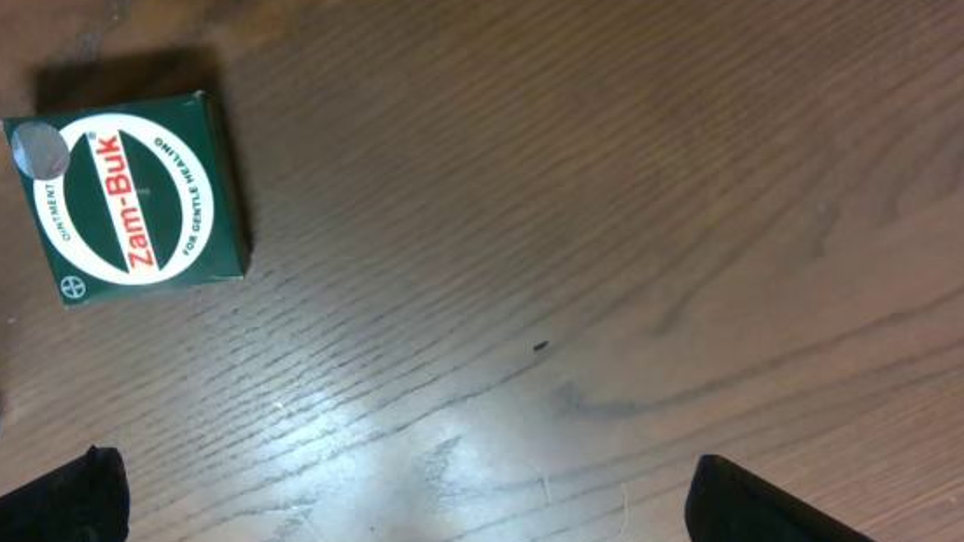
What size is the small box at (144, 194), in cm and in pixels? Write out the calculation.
Actual size ~ 6.2 cm
Endpoints: (34, 213), (229, 181)
Size in pixels = sqrt((229 - 34)**2 + (213 - 181)**2) = 198 px
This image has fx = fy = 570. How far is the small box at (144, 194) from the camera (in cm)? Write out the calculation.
Distance from the camera = focal length * actual size / size in pixels = 570 * 6.2 / 198 = 17.8 cm
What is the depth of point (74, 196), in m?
0.177
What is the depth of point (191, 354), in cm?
23.0
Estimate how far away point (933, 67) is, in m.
0.228
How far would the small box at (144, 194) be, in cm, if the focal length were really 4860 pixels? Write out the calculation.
Distance from the camera = focal length * actual size / size in pixels = 4860 * 6.2 / 198 = 152.2 cm
